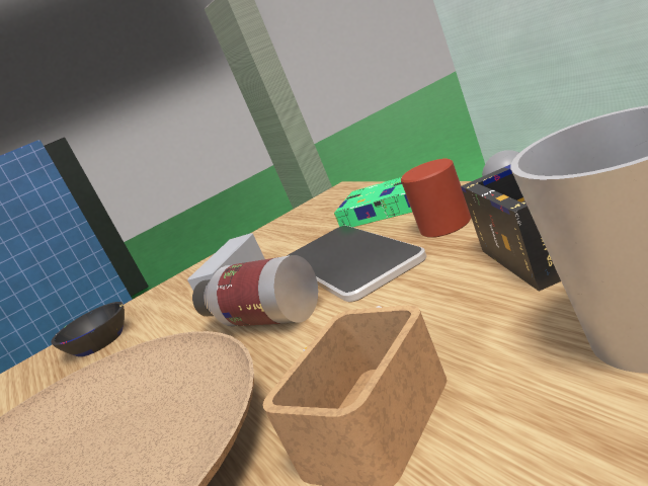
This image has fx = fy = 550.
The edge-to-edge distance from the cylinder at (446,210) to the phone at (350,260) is 0.8 in.
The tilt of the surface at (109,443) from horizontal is 0 deg.
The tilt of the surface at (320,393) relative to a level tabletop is 90 deg.
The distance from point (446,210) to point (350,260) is 3.4 in.
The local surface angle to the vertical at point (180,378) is 68 deg.
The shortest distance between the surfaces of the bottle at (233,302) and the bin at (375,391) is 3.6 in.
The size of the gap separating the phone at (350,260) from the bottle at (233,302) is 0.4 in.
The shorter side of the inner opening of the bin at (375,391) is 1.7 in.
